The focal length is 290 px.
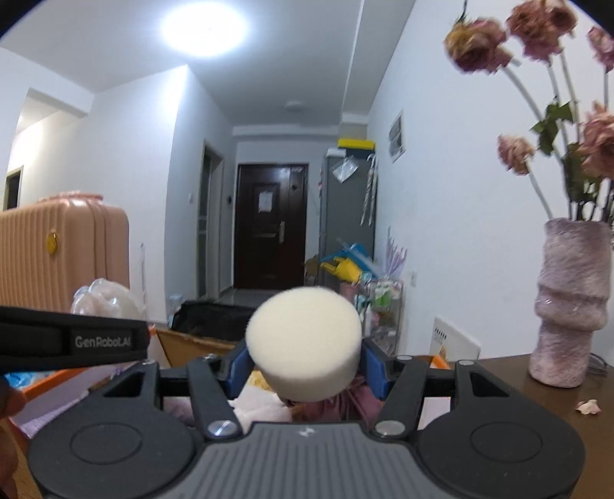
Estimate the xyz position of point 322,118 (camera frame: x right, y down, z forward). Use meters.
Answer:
(0.213, -2.286, 3.665)

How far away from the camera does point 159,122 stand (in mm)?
2225

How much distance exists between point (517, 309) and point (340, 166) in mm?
2405

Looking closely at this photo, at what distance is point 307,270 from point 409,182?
279.5 cm

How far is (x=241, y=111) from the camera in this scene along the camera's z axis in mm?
3504

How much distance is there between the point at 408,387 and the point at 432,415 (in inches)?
7.69

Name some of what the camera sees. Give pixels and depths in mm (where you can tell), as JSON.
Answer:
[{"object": "box", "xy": [191, 339], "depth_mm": 303}, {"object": "white plush", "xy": [257, 402], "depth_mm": 181}, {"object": "round cream sponge", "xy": [302, 339], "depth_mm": 126}, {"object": "table", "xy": [556, 407]}, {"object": "pink satin cloth", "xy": [345, 399]}]

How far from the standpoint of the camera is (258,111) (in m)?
3.51

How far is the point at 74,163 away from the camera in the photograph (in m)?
2.25

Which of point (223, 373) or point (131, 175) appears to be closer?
point (223, 373)

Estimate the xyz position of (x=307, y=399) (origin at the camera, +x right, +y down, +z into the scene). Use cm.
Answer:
(0.0, 5.5, 12.0)

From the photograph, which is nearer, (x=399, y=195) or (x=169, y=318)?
(x=399, y=195)

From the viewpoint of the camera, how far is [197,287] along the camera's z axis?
3.27m

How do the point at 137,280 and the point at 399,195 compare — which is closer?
the point at 399,195

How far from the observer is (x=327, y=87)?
9.177 ft

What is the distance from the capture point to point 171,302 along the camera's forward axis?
2.59m

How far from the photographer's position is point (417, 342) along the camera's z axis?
150.0cm

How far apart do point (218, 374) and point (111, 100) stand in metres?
3.63
